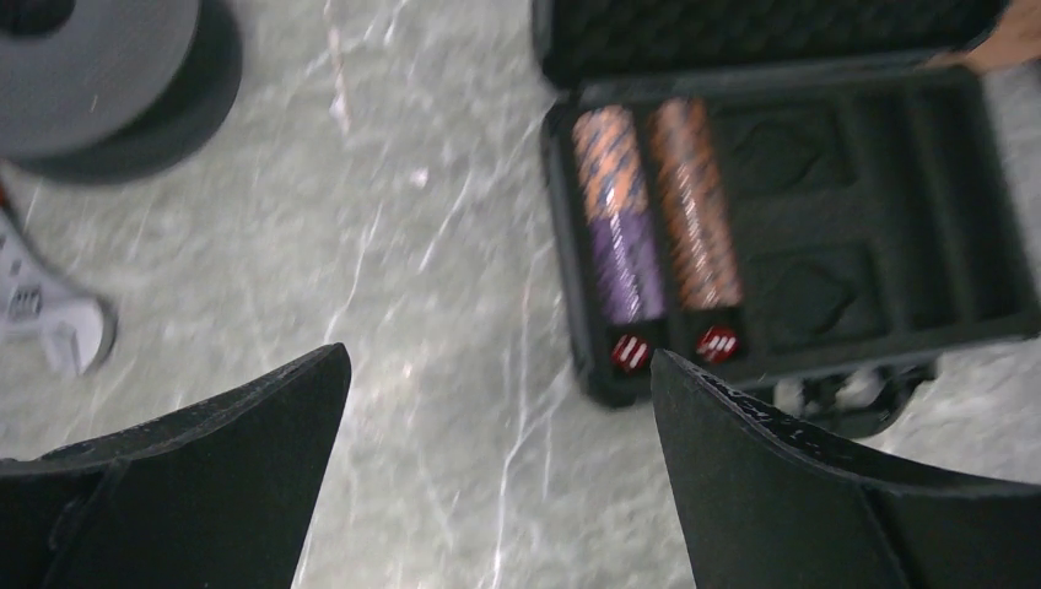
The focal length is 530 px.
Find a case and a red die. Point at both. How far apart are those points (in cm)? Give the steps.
Case: at (764, 107), depth ≈ 37.8 cm
Red die: at (717, 346), depth ≈ 35.3 cm
Gap in the image plane ≈ 17.5 cm
Depth gap = 37.8 − 35.3 = 2.5 cm
Total distance = √(gap in the image plane² + depth gap²) = √(17.5² + 2.5²) = 17.7 cm
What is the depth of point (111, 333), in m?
0.356
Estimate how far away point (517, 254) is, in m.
0.394
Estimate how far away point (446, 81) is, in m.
0.406
